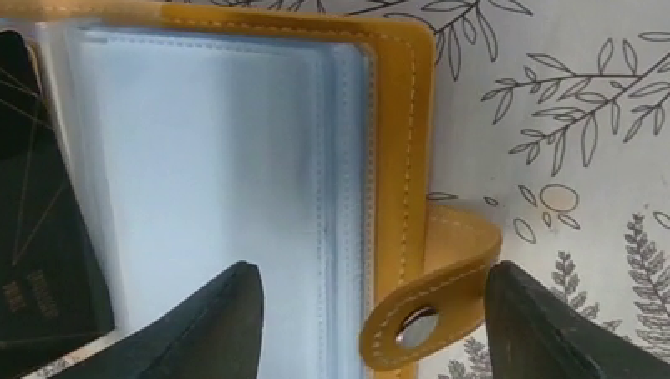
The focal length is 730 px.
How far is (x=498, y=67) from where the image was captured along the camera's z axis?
145 millimetres

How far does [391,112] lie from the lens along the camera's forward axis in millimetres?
151

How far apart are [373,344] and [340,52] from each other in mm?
60

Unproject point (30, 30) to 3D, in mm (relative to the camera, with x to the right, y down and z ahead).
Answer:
(-67, -35, 164)

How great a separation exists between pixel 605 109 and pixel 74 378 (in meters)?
0.108

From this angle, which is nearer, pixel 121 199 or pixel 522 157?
pixel 522 157

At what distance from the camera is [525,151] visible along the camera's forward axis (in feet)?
0.496

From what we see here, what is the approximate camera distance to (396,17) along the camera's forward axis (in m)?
0.146

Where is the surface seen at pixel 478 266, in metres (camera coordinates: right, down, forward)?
(0.031, 0.017, 0.154)

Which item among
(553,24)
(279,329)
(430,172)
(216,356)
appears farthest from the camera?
(279,329)

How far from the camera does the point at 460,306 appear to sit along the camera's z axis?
15.4cm

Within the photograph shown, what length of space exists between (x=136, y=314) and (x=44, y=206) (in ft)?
0.121

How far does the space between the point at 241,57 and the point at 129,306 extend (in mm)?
76

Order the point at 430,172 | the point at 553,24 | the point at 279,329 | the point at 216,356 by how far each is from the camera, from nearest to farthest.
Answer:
the point at 216,356 < the point at 553,24 < the point at 430,172 < the point at 279,329

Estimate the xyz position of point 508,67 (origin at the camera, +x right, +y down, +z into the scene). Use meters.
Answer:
(0.035, -0.025, 0.144)

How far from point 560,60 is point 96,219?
0.114 meters

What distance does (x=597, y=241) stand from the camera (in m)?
0.155

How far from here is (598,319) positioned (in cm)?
16.3

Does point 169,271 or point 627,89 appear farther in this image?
point 169,271

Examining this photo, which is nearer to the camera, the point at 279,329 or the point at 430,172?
the point at 430,172

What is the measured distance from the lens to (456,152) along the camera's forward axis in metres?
0.155

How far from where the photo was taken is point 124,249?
181 mm

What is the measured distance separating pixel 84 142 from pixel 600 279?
12.2cm
